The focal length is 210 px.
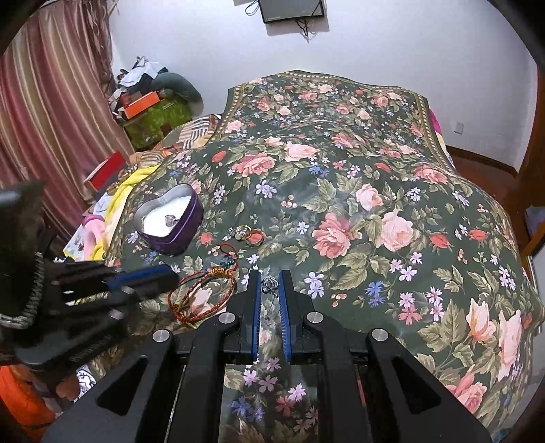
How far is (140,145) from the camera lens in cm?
144.4

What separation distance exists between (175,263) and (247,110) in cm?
53.0

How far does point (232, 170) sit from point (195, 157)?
12.5 cm

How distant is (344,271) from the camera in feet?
0.591

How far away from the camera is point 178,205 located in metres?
0.259

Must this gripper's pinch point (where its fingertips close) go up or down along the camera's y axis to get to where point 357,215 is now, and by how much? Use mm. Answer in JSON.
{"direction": "up", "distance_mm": 48}

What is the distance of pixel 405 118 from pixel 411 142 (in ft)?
0.374

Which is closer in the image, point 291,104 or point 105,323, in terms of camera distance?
point 105,323

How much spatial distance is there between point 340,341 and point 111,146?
6.338 feet

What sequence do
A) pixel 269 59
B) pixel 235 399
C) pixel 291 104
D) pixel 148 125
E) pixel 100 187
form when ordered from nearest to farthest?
pixel 235 399 → pixel 291 104 → pixel 100 187 → pixel 269 59 → pixel 148 125

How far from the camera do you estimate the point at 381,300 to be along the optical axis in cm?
12.9

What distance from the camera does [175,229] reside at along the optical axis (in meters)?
0.220

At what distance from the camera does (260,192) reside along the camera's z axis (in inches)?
10.08

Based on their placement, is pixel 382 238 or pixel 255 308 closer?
pixel 255 308

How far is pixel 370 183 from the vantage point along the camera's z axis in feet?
0.743

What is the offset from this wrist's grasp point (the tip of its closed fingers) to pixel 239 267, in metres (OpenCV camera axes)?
(-0.027, 0.006, 0.082)

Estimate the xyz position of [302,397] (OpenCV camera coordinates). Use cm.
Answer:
(2.5, 11.8, 10.8)

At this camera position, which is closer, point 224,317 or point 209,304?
point 224,317

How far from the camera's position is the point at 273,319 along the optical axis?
0.559ft

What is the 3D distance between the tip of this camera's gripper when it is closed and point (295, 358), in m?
0.066

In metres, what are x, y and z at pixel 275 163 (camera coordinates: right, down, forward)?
(0.013, -0.086, 0.284)

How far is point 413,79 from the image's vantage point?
2.826 feet

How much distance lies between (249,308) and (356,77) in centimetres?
149.7

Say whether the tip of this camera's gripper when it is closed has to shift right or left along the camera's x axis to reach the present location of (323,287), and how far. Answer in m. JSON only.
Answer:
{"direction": "right", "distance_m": 0.051}

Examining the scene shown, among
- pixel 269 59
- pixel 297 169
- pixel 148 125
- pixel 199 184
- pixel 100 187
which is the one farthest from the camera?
pixel 148 125

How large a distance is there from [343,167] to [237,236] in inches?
6.15

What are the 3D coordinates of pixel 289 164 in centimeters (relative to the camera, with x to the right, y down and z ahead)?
(3.2, -8.3, 27.8)
